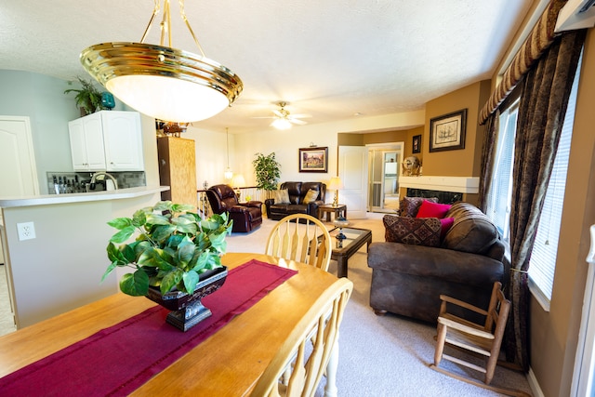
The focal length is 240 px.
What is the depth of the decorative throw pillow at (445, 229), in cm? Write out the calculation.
Endpoints: (442, 218), (442, 239)
Real span ≈ 19.3 cm
Span in the image = 239 - 218 = 21 px
Depth = focal length × real span / span in the image = 240 × 19.3 / 21 = 220.6 cm
